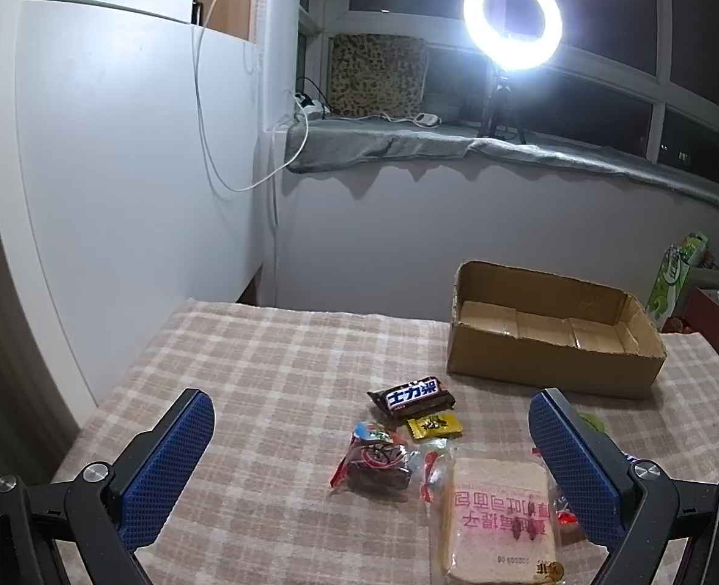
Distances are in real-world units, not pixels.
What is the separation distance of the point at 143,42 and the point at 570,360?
58.3 centimetres

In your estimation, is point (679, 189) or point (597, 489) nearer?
point (597, 489)

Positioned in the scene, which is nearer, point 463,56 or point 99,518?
point 99,518

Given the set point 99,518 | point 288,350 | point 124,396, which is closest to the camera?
point 99,518

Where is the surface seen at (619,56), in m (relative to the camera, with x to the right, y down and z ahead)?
(1.170, -1.066, 1.152)

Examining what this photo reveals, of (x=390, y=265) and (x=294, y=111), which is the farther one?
(x=294, y=111)

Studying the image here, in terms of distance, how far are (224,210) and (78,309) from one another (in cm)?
38.5

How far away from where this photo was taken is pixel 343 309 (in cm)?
95.3

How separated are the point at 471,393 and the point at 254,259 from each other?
0.615 meters

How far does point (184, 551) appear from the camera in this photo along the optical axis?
0.199 metres

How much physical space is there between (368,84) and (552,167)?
32.79 inches

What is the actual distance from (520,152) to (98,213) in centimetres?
78.8

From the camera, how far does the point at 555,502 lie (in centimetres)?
24.0

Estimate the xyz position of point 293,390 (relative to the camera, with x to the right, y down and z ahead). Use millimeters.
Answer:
(-65, 97, 361)

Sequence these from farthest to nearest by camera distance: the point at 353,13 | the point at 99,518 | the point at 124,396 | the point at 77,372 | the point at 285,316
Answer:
the point at 353,13 → the point at 285,316 → the point at 124,396 → the point at 77,372 → the point at 99,518

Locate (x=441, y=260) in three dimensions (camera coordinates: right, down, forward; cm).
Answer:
(19.3, -7.5, 87.2)

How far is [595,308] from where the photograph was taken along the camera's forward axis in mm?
461

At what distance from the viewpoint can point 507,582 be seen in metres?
0.161

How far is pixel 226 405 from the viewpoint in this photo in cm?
33.6

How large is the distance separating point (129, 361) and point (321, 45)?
4.421 feet

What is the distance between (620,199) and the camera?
75.9 centimetres

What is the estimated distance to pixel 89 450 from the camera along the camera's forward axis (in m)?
0.257

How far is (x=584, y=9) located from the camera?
3.532 feet
